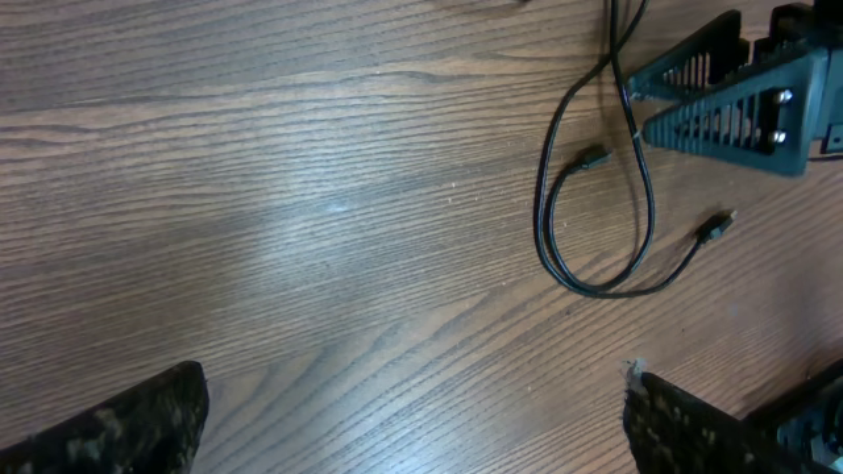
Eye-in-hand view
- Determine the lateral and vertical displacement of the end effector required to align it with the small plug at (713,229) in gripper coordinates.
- 258 mm right, 87 mm down
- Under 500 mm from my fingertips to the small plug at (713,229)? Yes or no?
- yes
